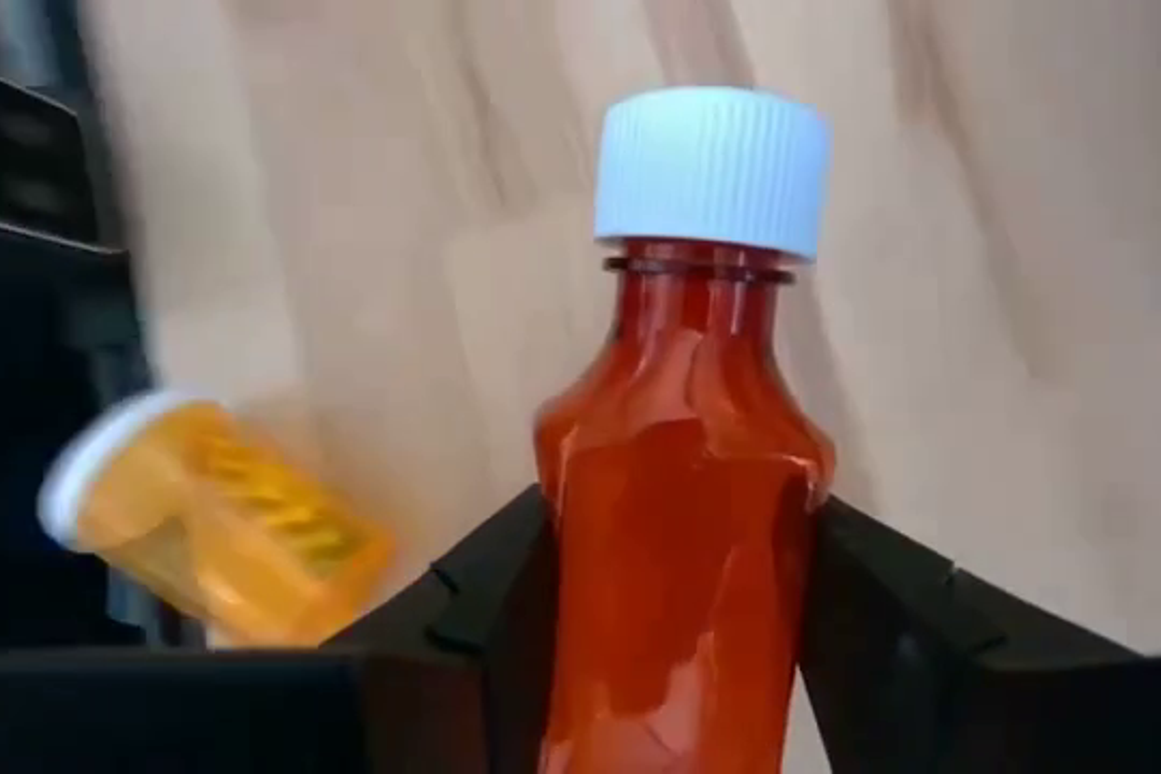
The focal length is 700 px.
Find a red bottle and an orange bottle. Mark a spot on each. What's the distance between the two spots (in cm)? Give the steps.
Red bottle: pixel (684, 517), depth ≈ 7.8 cm
Orange bottle: pixel (196, 512), depth ≈ 16.3 cm
Offset in the image plane ≈ 10.5 cm
Depth offset = 16.3 - 7.8 = 8.5 cm
Total distance = √(offset in the image plane² + depth offset²) = √(10.5² + 8.5²) = 13.5 cm
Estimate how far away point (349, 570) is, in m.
0.171
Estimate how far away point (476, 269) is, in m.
0.190
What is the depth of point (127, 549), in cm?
16.2
